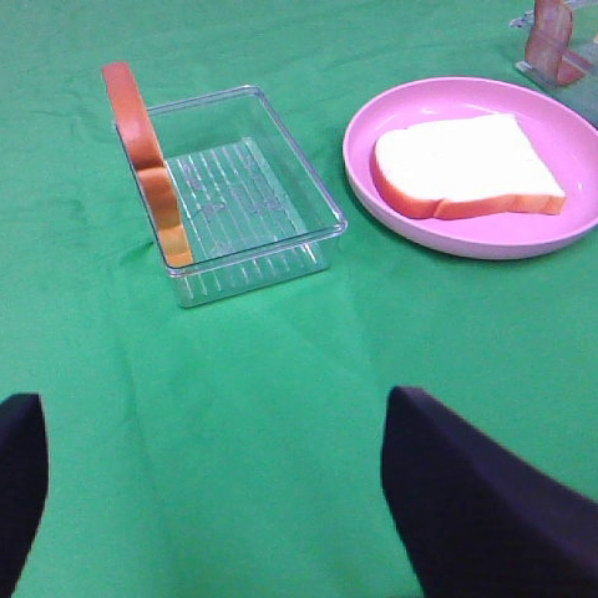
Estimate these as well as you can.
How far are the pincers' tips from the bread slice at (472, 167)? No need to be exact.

446 mm

